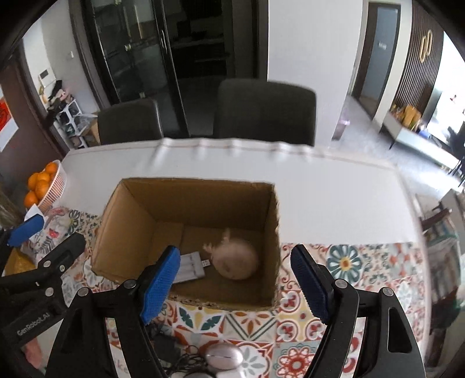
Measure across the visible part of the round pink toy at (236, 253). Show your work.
Real size ≈ 6.9 cm
Opposite edges: (215, 268), (251, 244)
Apparent size = √((251 − 215)² + (268 − 244)²) = 43 px
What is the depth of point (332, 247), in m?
0.320
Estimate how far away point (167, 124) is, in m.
1.608
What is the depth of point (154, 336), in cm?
21.8
